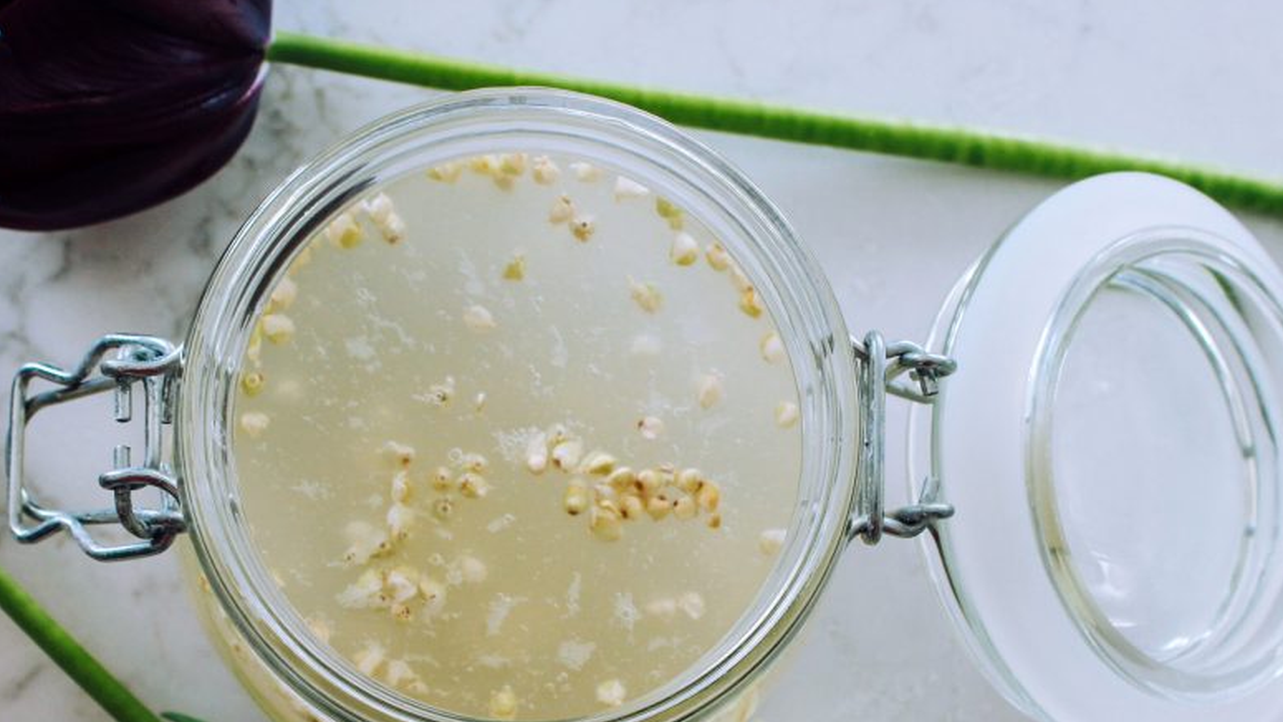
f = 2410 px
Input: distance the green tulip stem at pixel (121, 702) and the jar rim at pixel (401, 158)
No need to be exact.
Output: Approx. 104 mm
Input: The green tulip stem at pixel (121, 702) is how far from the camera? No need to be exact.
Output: Approx. 398 mm
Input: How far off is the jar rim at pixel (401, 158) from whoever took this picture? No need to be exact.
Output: Approx. 362 mm
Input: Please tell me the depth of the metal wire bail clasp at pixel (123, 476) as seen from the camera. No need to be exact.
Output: Approx. 351 mm
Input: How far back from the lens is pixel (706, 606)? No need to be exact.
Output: Approx. 352 mm
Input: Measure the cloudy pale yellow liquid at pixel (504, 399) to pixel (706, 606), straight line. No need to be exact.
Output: Approx. 42 mm
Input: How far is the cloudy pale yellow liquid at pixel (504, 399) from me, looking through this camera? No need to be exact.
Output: Approx. 350 mm
